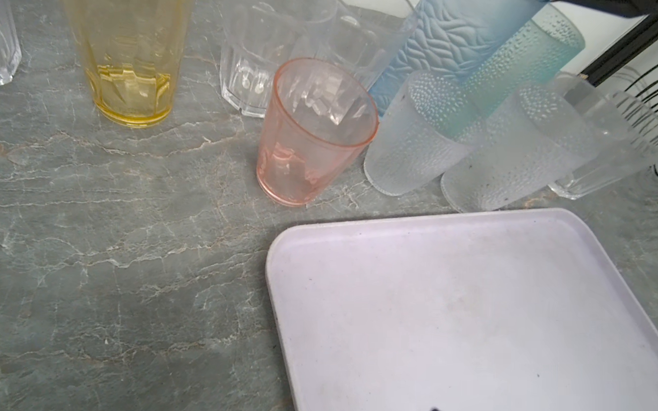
Input: What's the 3D distance the point at (531, 333) to the point at (65, 35)? Report lengths in inches.
Output: Around 18.1 inches.
Input: Depth reading at the point at (531, 333)? Report lengths in inches.
Output: Around 12.2 inches.
Input: What's the depth to the point at (170, 237)? Report lengths in inches.
Output: Around 8.2 inches.
Input: What's the camera's distance to the point at (515, 51)? Report lengths in inches.
Output: Around 14.3 inches.
